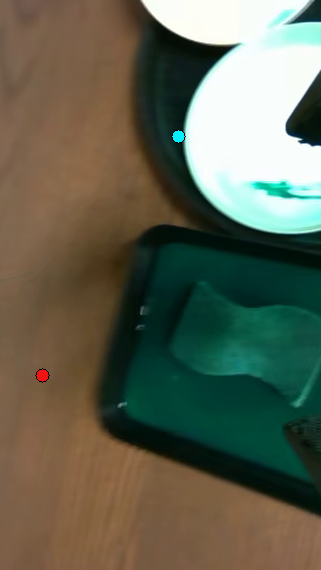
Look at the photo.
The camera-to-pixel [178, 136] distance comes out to 36.9 cm.
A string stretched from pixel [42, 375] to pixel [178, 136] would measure 27.6 cm.
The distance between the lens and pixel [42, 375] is 39.6 cm.
